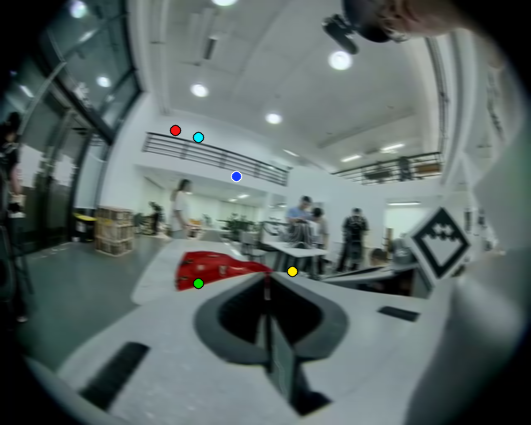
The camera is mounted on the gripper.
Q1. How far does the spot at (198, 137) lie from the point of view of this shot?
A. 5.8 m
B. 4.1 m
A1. B

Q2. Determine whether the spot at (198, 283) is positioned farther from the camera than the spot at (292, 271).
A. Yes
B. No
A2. B

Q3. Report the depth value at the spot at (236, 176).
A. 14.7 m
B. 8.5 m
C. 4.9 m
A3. C

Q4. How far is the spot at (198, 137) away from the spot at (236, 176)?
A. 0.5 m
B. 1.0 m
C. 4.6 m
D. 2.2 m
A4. D

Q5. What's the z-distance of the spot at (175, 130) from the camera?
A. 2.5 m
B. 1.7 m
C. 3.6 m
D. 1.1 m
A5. C

